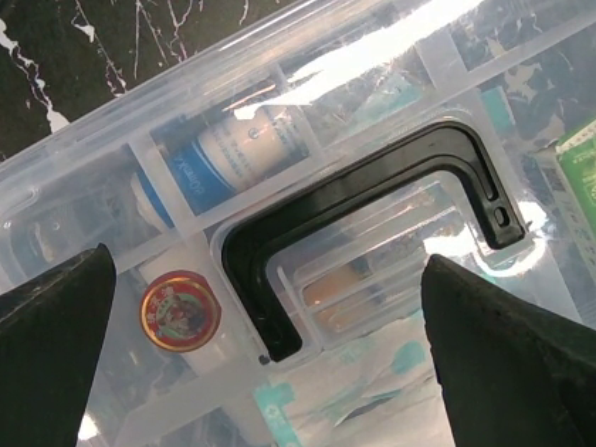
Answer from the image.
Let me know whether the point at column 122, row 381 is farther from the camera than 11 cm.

yes

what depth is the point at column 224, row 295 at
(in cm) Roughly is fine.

16 cm, roughly.

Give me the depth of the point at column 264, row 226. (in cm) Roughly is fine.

I'd say 15 cm.

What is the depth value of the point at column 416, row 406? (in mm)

It's about 183 mm away.

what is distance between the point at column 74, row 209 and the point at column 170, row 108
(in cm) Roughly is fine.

Around 4 cm, point to point.

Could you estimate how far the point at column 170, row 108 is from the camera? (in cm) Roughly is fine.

It's about 15 cm away.

